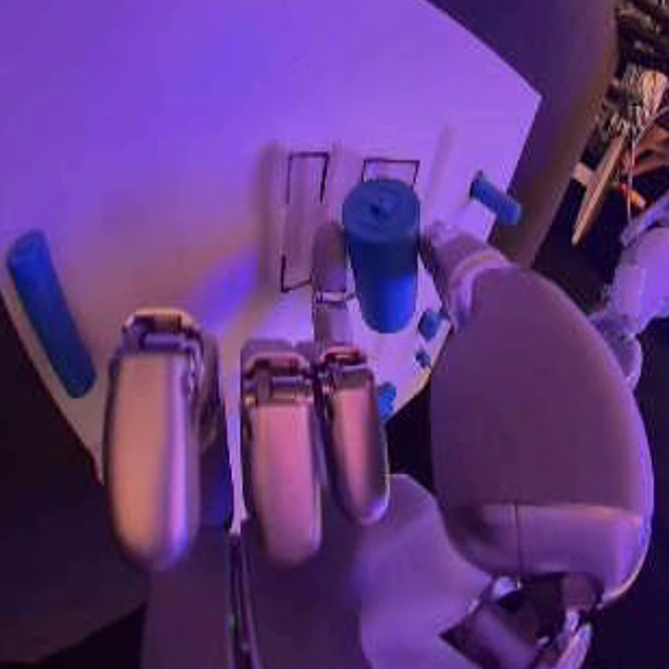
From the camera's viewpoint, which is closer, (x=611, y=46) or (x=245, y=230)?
(x=245, y=230)

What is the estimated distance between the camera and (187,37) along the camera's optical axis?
6.8 cm

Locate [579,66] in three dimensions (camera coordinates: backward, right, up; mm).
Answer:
(-222, 308, 285)

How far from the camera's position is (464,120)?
6.45 inches

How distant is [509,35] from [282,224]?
0.649 feet

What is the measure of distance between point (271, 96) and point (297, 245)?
5.7 centimetres

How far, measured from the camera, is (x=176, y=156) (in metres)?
0.09

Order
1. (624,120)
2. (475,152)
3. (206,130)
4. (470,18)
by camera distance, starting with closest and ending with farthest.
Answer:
(206,130)
(470,18)
(475,152)
(624,120)

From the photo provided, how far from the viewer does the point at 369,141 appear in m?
0.13

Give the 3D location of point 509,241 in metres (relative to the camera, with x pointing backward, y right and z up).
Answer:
(-0.370, 0.259, 0.111)

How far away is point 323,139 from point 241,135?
0.04 metres

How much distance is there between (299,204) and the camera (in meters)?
0.12

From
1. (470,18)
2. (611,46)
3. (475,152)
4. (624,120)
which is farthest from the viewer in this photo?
(624,120)

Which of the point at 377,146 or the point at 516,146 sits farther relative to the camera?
the point at 516,146

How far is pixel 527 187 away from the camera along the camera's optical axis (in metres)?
0.30

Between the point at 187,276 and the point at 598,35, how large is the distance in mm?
545

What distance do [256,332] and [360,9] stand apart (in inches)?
5.33

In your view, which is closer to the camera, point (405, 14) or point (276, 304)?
point (405, 14)

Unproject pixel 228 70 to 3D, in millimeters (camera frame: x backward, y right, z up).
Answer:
(-81, -40, 71)

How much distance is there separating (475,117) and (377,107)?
3.92 inches

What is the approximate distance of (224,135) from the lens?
0.09 m

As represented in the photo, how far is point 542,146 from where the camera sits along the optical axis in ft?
0.89

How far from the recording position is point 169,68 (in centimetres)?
7.0
